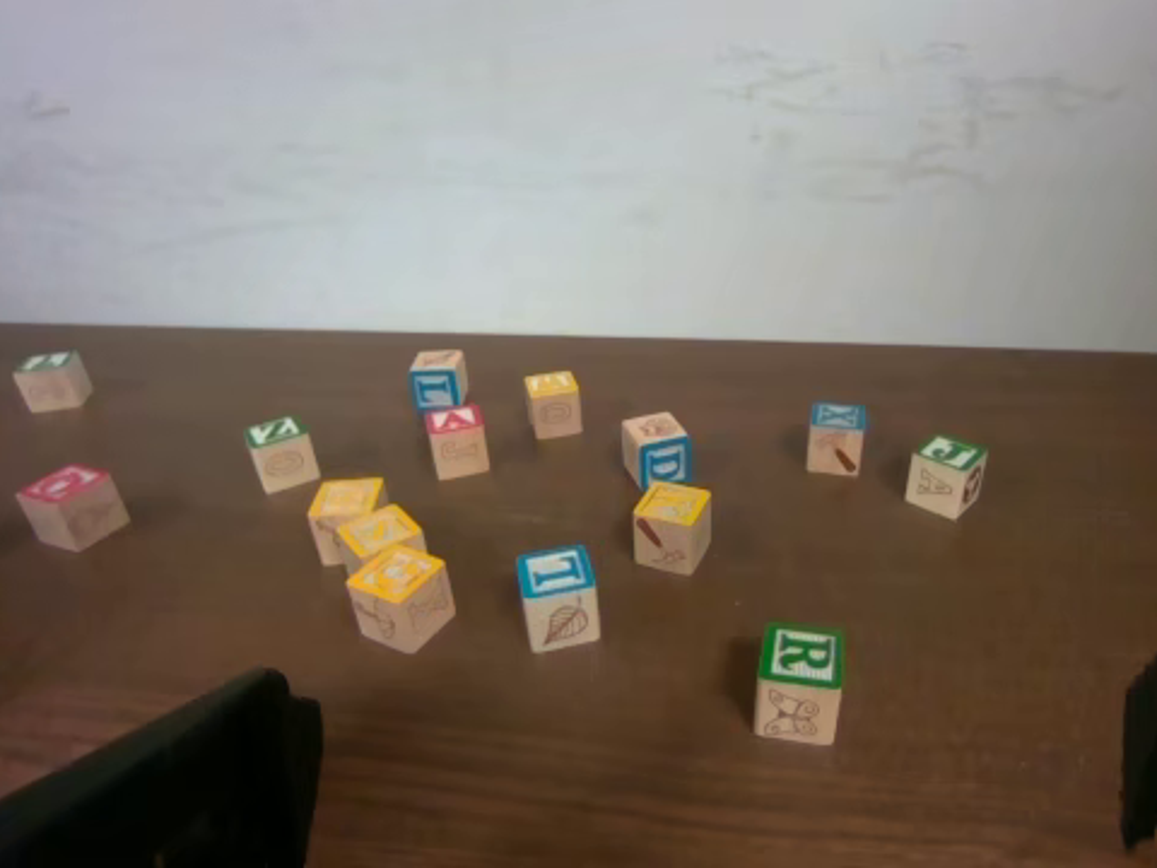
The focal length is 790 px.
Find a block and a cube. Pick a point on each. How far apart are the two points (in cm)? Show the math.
Block: pixel (801, 649), depth ~ 29.4 cm
Cube: pixel (555, 575), depth ~ 33.4 cm
Difference across the image ~ 10.1 cm
Depth difference = 33.4 - 29.4 = 4.0 cm
Straight-line distance = sqrt(difference across the image**2 + depth difference**2) = sqrt(10.1**2 + 4.0**2) = 10.9 cm
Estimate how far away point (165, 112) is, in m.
0.589
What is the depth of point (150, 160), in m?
0.609
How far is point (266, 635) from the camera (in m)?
0.348
